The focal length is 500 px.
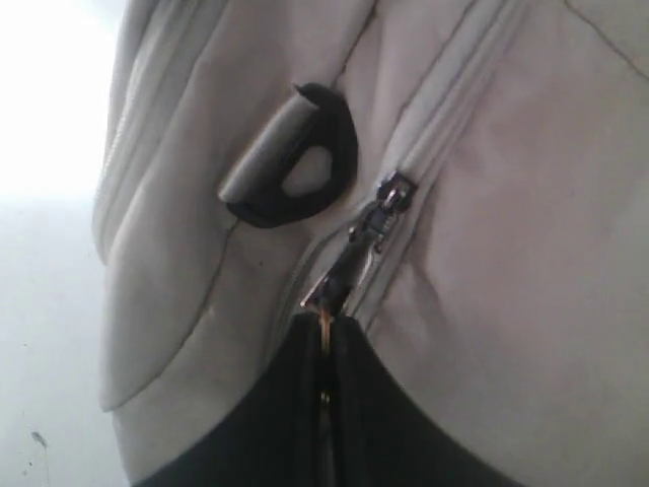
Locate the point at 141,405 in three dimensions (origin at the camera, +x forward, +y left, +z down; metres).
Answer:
(0.148, 0.053, 0.054)

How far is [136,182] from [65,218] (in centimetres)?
27.0

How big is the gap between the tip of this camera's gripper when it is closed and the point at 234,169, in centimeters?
5.6

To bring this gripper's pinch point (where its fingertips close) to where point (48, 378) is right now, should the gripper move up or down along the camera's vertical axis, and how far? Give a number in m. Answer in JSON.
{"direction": "down", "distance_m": 0.081}

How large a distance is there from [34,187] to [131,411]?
11.80 inches

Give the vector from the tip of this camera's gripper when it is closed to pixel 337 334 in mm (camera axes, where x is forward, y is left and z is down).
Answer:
(-15, -3, -9)

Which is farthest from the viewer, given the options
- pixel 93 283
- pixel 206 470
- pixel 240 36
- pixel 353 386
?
pixel 93 283

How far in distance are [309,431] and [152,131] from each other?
89 millimetres

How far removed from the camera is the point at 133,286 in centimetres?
13.8

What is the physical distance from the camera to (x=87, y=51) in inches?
14.44

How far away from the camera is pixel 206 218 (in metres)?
0.143

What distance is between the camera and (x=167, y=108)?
5.04 inches

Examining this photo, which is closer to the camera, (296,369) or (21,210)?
(296,369)

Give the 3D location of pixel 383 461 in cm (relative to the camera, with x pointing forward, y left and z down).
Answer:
(6.4, -0.8, 3.0)

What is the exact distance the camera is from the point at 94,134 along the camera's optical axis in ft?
1.178

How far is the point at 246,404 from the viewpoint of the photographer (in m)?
0.079

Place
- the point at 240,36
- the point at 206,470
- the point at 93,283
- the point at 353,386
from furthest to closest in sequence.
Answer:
the point at 93,283 → the point at 240,36 → the point at 353,386 → the point at 206,470

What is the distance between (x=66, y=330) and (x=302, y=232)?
0.277m

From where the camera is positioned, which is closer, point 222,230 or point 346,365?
point 346,365

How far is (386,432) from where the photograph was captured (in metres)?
0.072

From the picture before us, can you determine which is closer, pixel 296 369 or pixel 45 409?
pixel 296 369

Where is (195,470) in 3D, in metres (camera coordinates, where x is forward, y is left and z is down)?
(0.061, 0.015, 0.030)

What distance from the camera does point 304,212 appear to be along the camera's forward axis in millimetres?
149

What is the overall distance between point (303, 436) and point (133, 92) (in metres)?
0.096

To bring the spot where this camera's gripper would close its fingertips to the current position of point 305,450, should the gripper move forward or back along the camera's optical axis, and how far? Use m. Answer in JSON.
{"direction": "back", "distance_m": 0.053}

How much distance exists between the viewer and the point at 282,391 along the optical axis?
8.3 centimetres

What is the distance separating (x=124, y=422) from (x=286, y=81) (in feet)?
0.357
